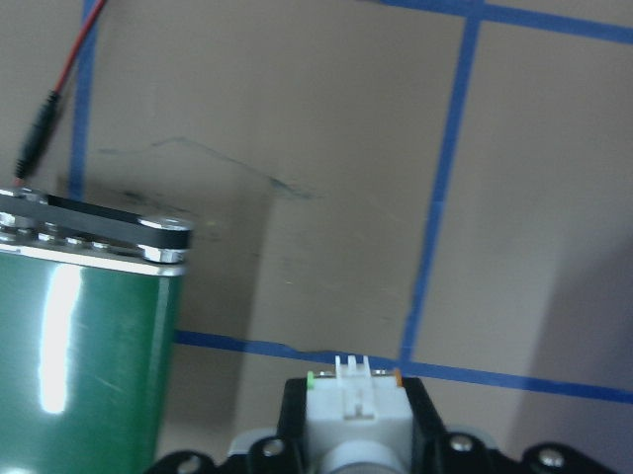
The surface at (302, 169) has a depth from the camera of 300 millimeters.
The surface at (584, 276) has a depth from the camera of 314 millimeters.
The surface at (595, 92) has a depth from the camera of 293 millimeters.
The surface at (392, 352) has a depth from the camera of 322 millimeters.
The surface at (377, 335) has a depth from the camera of 320 millimeters.
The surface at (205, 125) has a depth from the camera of 295 millimeters.
